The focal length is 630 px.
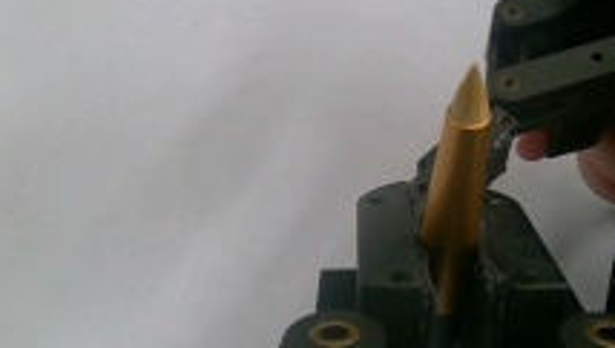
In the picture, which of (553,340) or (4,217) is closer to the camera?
(553,340)

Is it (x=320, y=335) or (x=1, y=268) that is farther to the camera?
(x=1, y=268)

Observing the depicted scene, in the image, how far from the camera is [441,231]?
8.9 cm

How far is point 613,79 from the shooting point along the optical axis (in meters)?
0.152

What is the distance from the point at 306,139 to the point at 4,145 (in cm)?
11.0

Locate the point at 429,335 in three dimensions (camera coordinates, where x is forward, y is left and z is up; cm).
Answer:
(7.8, -1.6, -2.1)

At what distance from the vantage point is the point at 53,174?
20.1cm

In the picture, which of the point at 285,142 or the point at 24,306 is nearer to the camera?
the point at 24,306

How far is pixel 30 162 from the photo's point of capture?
0.199m

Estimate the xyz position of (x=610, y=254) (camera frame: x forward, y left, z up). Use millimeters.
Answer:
(329, -168, -44)

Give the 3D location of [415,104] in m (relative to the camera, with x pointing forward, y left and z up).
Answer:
(0.309, -0.054, 0.034)

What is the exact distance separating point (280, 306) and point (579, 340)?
155 mm

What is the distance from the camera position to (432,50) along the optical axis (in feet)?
1.105

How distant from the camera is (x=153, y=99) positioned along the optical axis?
234mm

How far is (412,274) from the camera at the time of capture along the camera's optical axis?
0.082 m

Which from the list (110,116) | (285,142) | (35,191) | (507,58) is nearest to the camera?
(507,58)

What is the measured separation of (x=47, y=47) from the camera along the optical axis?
223mm

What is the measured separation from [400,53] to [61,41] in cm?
16.3

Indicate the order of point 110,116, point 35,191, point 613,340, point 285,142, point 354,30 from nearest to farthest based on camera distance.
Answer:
point 613,340, point 35,191, point 110,116, point 285,142, point 354,30

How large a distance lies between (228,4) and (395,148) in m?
0.095

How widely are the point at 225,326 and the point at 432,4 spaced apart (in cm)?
23.3

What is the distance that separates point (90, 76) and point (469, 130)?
175 millimetres

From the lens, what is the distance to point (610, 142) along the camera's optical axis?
0.612 feet
